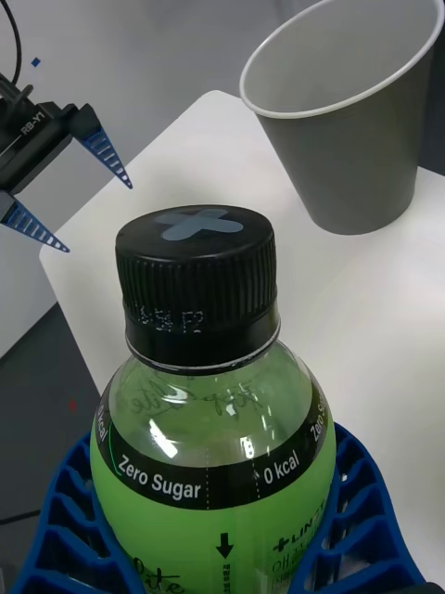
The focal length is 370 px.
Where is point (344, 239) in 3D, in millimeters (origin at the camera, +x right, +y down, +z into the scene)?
(185, -88, 535)

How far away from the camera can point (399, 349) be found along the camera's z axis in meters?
0.430

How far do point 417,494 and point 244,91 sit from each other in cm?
46.8

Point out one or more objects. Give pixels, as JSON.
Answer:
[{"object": "plastic bottle", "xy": [213, 445]}]

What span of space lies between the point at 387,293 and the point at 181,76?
169.7cm

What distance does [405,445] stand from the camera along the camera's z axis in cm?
38.1

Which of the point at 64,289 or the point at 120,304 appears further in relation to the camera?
the point at 64,289

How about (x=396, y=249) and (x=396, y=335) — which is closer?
(x=396, y=335)

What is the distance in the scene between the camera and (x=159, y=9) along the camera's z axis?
1.540m

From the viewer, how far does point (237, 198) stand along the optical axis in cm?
68.1

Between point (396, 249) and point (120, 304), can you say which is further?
point (120, 304)

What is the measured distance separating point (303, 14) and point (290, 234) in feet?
0.932

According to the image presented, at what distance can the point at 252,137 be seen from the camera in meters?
0.748

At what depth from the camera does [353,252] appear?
0.519m

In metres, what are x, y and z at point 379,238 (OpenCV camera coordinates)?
(0.226, -0.085, 0.510)

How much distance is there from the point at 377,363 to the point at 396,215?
0.213 m

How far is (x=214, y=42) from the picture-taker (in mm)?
1736

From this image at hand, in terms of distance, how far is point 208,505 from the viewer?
0.086 m
